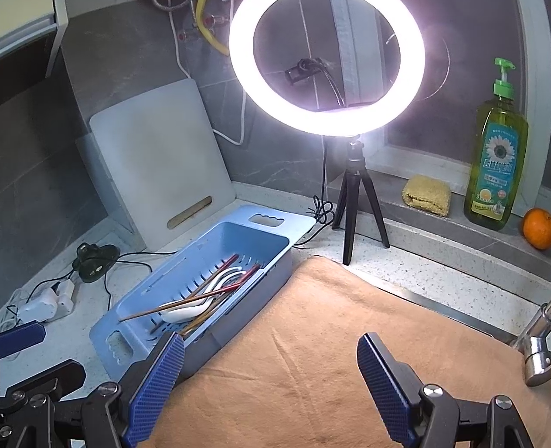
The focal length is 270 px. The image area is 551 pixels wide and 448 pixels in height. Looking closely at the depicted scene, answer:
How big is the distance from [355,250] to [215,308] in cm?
27.5

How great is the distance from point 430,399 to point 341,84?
1.790 ft

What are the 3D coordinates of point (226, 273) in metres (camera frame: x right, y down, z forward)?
(-0.087, 0.088, 0.473)

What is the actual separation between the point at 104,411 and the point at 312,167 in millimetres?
535

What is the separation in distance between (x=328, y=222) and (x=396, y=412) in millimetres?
511

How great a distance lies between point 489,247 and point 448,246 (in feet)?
0.268

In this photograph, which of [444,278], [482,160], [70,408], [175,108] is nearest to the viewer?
[70,408]

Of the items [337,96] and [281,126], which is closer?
[337,96]

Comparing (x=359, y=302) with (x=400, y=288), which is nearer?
(x=359, y=302)

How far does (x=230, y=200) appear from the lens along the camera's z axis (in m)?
0.737

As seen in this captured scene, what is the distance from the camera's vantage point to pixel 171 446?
20.8cm

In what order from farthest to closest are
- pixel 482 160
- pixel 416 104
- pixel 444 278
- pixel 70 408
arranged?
1. pixel 416 104
2. pixel 444 278
3. pixel 482 160
4. pixel 70 408

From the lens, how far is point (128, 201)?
21.43 inches

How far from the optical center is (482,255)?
1.192 ft

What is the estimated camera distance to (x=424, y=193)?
0.425 meters

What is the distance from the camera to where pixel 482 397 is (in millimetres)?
187

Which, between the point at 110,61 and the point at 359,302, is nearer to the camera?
the point at 359,302

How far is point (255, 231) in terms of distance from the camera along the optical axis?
0.461m

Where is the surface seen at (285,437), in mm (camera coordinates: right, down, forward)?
(12, 215, 212)

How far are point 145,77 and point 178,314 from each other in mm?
521

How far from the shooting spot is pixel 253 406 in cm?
24.6

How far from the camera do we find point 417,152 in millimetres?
490

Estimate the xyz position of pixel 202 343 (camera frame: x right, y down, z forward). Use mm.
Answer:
(-91, 147, 302)
